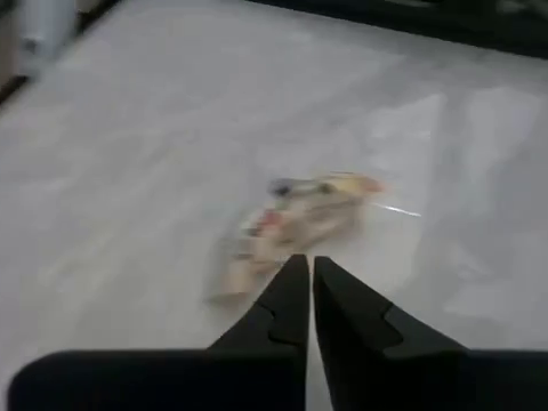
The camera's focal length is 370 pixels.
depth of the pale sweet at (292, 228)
approx. 147 mm
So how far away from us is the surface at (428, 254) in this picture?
approx. 148 mm
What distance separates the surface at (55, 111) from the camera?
approx. 188 mm
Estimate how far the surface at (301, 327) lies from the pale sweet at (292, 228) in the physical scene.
approx. 82 mm
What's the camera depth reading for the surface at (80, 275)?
approx. 140 mm
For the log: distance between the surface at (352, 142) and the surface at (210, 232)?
approx. 82 mm
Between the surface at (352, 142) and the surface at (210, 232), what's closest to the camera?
the surface at (210, 232)
